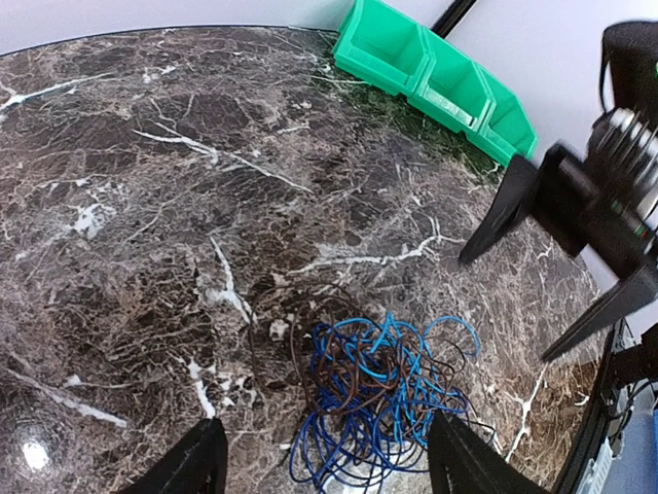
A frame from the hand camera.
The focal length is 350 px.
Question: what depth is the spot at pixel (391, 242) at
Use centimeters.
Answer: 33.3 centimeters or so.

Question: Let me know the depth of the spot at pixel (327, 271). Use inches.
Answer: Looks like 11.2 inches.

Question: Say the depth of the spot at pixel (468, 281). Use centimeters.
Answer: 35.9 centimeters from the camera.

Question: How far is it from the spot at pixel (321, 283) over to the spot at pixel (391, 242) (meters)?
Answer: About 0.094 meters, straight-line.

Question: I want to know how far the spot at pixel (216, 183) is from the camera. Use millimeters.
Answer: About 277 millimeters.

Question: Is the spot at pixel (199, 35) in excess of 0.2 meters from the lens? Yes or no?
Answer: Yes.

